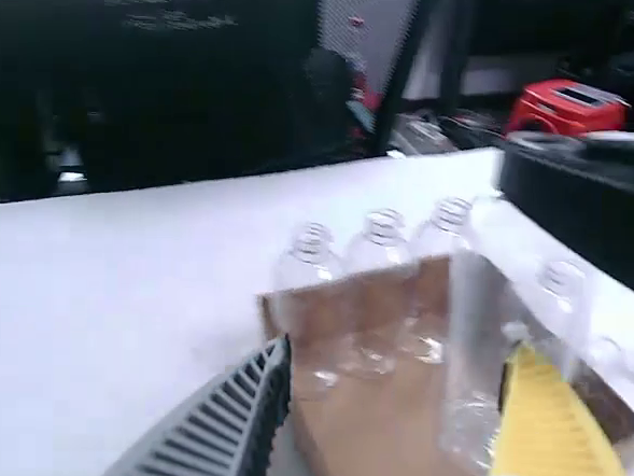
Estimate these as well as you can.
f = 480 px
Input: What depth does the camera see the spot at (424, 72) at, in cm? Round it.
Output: approx. 228 cm
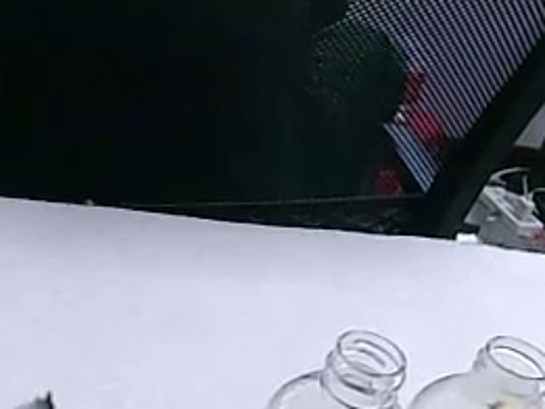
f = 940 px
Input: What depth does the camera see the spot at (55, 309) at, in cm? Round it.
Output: approx. 41 cm
